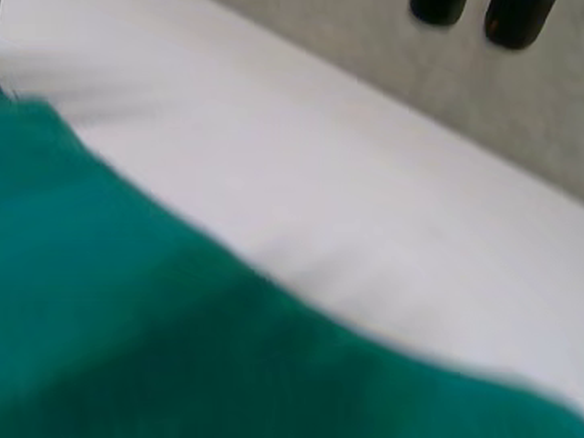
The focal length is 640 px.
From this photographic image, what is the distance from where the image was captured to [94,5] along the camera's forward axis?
22.64 inches

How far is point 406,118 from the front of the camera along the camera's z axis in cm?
63.2

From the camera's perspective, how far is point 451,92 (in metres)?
0.643

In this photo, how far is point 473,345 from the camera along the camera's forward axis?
1.072 feet

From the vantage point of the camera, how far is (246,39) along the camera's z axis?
66.6 centimetres

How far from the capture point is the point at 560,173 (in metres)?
0.610

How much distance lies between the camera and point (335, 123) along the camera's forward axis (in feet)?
1.759

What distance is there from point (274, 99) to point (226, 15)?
24.4 centimetres

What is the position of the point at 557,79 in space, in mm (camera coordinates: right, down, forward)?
(243, -128, 591)

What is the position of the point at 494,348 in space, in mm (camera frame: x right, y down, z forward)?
(102, 65, 333)

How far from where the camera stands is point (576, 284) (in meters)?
0.440

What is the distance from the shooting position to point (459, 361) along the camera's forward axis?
0.313 meters

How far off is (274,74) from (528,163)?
259 mm

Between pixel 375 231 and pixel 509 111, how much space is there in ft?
0.977

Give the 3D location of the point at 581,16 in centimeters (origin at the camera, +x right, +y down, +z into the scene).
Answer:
(25.6, -17.9, 56.8)

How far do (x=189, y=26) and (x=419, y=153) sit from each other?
0.267 m

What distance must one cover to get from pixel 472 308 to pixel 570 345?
0.060 meters

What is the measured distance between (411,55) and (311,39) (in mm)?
117
